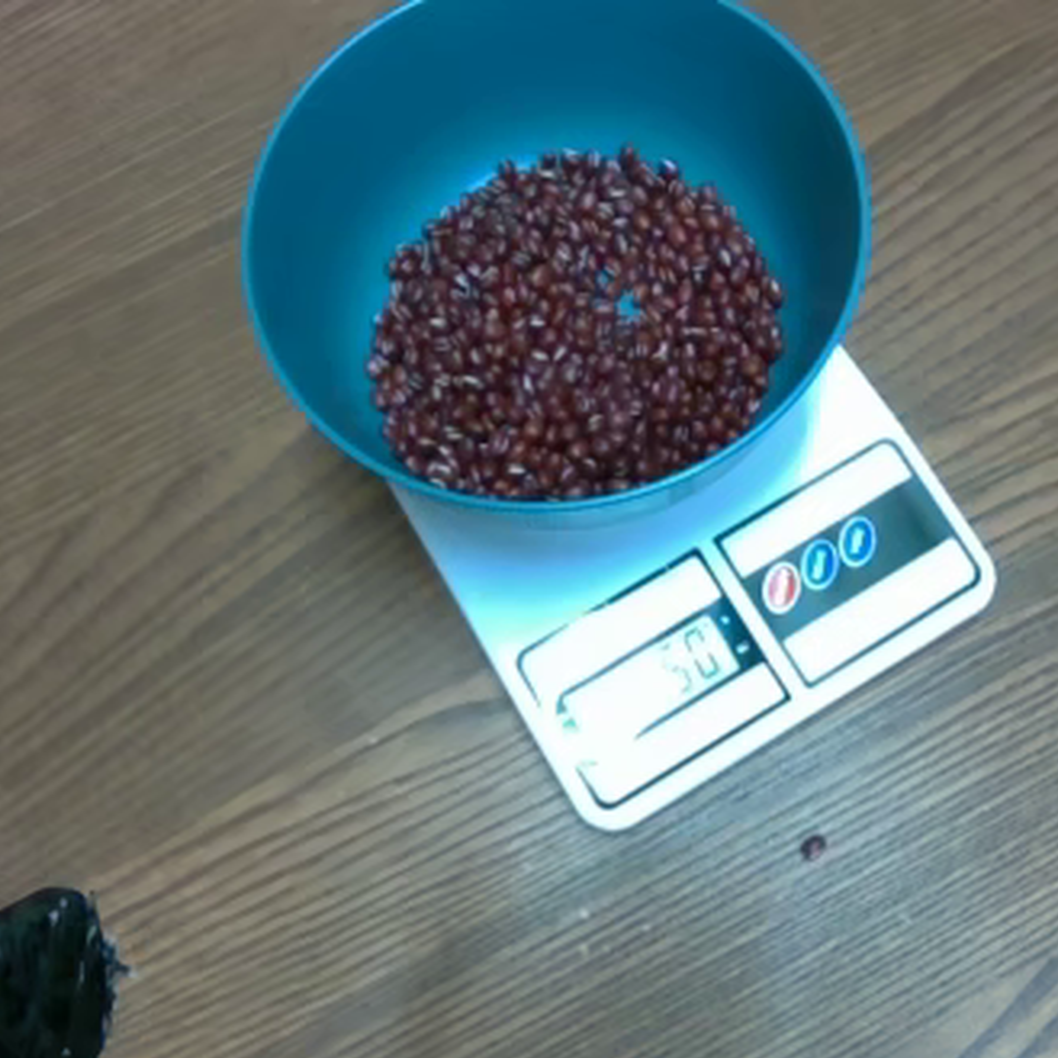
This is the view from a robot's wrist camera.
If pixel rows were numbered from the bottom of the photo upward, which of the beans or the display would sit on a lower-numbered row?
Answer: the display
Compared with the spot now at the image centre, does the blue bowl at (300,223) slip out of the picture later or earlier when the camera turns right?
Answer: earlier
